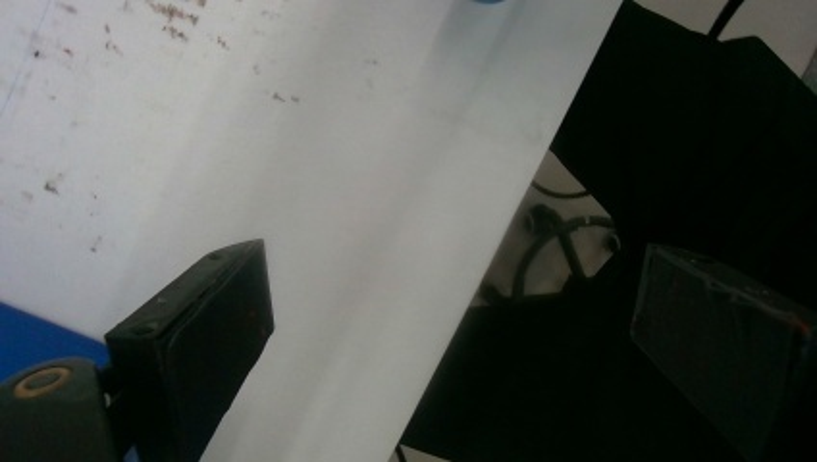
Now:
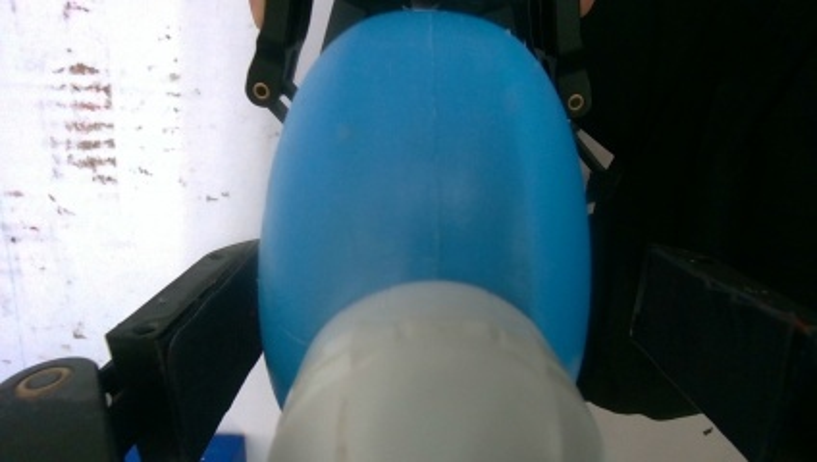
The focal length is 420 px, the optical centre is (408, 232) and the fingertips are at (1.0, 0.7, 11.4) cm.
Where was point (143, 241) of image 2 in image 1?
[184, 113]
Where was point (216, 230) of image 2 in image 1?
[268, 131]
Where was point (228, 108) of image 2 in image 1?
[337, 18]
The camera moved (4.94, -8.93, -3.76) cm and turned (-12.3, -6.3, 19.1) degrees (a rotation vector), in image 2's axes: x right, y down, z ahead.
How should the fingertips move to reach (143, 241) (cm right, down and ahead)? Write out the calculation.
Same point in image 1: (184, 113)
Lens distortion: small
Without the rotation = (184, 113) rotated by (12.3, 6.3, -19.1) degrees = (186, 96)
Parallax in y = 96 − 241 = -145 px
Pixels from centre = 96 − 232 = -136 px
Depth = (focal length × move down − pixels from centre × move ahead) ÷ parallax = (420 × (-8.93) − (-136) × (-3.76)) ÷ (-145) = (-3750.6 − 511.36) ÷ (-145) = -4261.96 ÷ (-145) = 29.4 cm
Right of the camera ≈ -18.8 cm
Down from the camera ≈ 0.7 cm
Offset = (right, down, depth) − fingertips = (-18.8, 0.7, 29.4) − (1.0, 0.7, 11.4) = (-19.8, 0.0, 18.0) cm
Between the fingers? no
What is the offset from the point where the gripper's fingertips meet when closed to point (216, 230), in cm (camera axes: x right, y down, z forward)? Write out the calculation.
Same point in image 1: (268, 131)
Lens distortion: small
Without the rotation = (268, 131) rotated by (12.3, 6.3, -19.1) degrees = (269, 83)
Parallax in y = 83 − 230 = -147 px
Pixels from centre = 83 − 232 = -149 px
Depth = (focal length × move down − pixels from centre × move ahead) ÷ parallax = (420 × (-8.93) − (-149) × (-3.76)) ÷ (-147) = (-3750.6 − 560.24) ÷ (-147) = -4310.84 ÷ (-147) = 29.3 cm
Right of the camera = (x − centre x) × depth ÷ focal length = (216 − 408) × 29.3 ÷ 420 = -13.4 cm
Down from the camera = (y − centre y) × depth ÷ focal length = (230 − 232) × 29.3 ÷ 420 = -0.1 cm
Offset = (right, down, depth) − fingertips = (-13.4, -0.1, 29.3) − (1.0, 0.7, 11.4) = (-14.4, -0.8, 17.9) cm
Between the fingers? no
